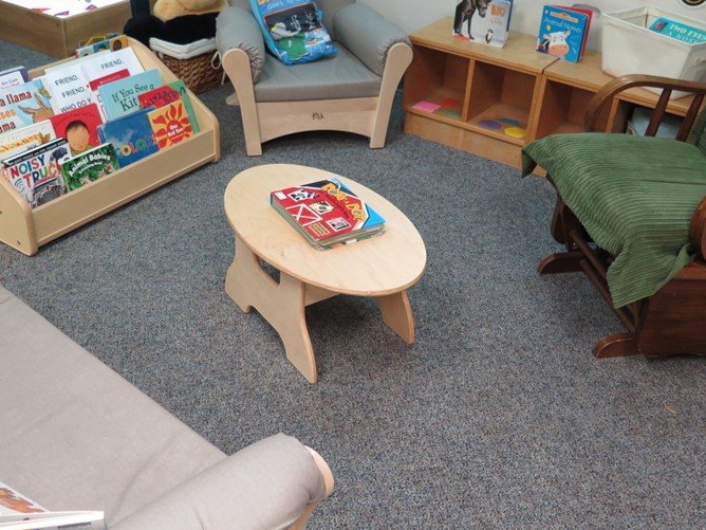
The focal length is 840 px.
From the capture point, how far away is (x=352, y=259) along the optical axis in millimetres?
2354

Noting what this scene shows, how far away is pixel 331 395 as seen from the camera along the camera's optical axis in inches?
95.0

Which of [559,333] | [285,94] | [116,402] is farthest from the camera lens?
[285,94]

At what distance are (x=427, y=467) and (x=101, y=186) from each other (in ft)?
5.17

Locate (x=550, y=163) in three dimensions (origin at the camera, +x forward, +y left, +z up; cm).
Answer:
(273, -64, 33)

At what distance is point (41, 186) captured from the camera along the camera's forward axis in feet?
9.25

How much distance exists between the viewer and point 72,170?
291 centimetres

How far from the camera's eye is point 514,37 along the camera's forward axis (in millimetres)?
3762

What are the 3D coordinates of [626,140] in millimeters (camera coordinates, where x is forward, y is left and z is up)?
(2814, -919, 420)

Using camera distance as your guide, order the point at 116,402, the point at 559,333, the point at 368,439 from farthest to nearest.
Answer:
1. the point at 559,333
2. the point at 368,439
3. the point at 116,402

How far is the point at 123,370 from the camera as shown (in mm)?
2435

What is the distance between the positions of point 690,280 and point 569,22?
1.47 m

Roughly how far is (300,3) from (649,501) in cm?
255

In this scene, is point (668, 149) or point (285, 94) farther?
point (285, 94)

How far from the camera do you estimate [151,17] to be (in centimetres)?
393

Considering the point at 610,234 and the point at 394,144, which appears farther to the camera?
the point at 394,144

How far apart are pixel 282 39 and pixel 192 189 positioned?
84 centimetres

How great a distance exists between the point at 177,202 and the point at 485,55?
1434 mm

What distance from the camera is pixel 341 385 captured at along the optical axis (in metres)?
2.45

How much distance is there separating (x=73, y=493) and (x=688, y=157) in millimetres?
2175

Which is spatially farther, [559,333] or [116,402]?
[559,333]

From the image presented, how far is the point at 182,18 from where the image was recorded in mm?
3958

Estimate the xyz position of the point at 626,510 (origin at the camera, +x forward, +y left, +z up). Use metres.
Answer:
(2.15, -0.70, -0.63)
